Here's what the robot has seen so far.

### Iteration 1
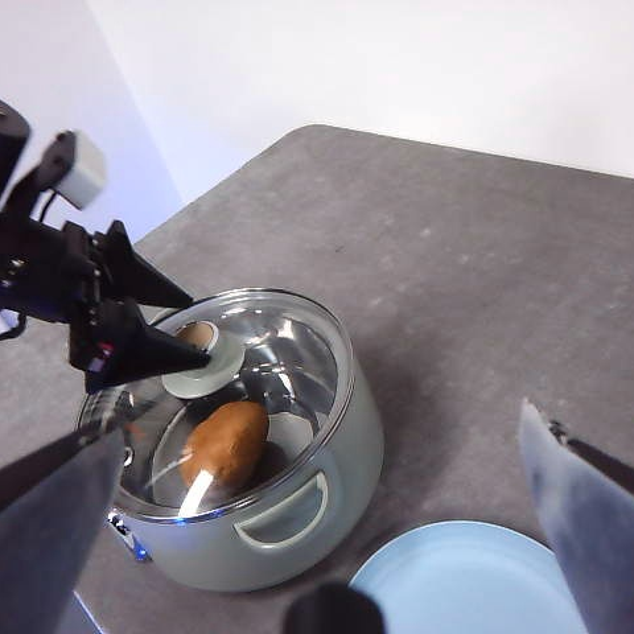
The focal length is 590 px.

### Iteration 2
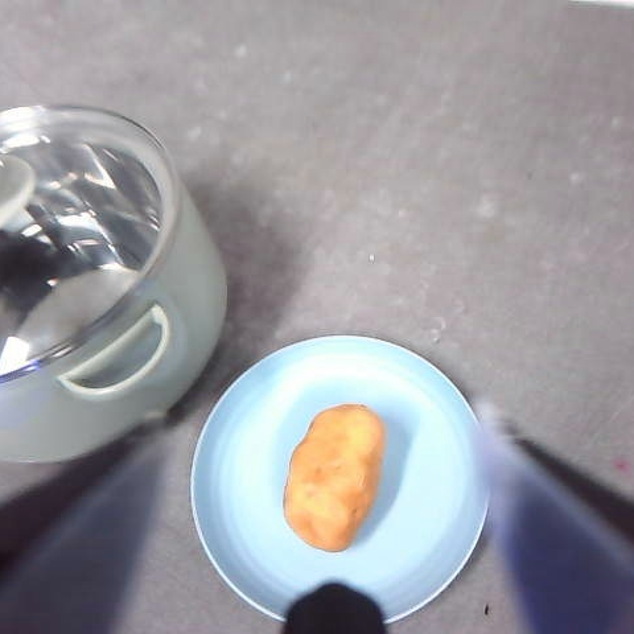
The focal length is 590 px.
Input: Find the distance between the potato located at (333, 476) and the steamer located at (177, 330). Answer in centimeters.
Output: Roughly 14.1 cm
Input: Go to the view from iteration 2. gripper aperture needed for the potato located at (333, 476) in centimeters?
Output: Roughly 5.7 cm
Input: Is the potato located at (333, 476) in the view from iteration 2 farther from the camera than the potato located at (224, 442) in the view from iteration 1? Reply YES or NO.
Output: NO
